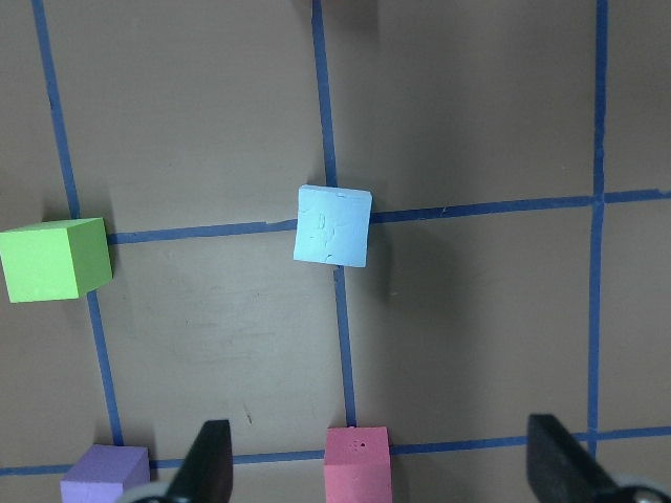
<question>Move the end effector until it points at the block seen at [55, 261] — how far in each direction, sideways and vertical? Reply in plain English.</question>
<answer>In the plane perpendicular to the gripper's axis, the tool must move to align with the block seen at [55, 261] by 24.5 centimeters to the left and 2.4 centimeters up.</answer>
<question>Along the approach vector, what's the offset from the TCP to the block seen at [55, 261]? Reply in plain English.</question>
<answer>Counting only the direction the gripper points, the block seen at [55, 261] is ahead of the jaw tips by 23.7 centimeters.</answer>
